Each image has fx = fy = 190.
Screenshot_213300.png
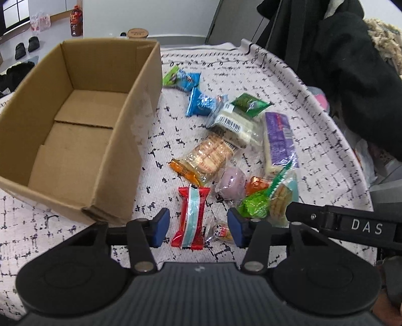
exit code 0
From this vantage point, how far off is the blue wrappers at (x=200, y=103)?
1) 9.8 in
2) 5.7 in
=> 1) 9.8 in
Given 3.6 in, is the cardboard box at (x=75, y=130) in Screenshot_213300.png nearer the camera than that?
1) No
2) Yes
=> 1) No
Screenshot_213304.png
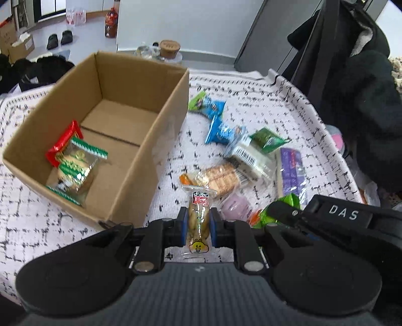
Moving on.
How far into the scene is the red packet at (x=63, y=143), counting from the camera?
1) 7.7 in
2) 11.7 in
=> 1) 7.7 in
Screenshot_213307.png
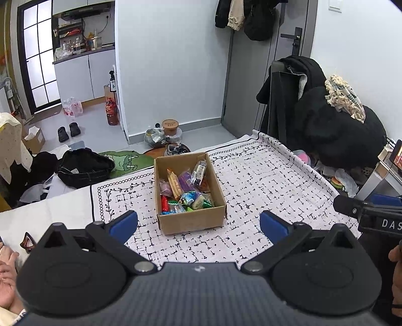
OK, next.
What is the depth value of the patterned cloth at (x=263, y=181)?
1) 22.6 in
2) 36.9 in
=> 1) 22.6 in
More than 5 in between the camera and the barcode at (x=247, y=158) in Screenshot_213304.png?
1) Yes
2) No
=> 1) Yes
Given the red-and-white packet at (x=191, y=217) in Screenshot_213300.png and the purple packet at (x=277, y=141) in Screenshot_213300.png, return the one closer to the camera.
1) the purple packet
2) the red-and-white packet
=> 2) the red-and-white packet
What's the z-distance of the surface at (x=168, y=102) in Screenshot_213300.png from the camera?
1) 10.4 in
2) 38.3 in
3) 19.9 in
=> 1) 10.4 in
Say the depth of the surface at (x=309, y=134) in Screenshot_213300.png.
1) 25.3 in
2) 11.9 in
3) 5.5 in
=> 2) 11.9 in
